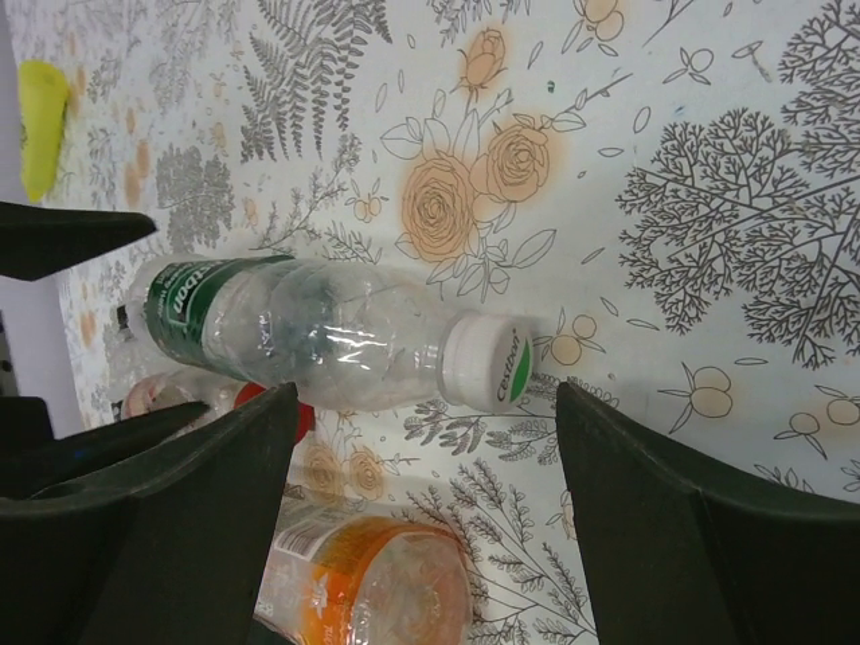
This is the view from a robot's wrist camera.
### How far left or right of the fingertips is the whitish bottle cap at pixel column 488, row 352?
Right: 19 millimeters

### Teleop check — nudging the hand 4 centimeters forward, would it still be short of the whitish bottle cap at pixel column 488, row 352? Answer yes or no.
No

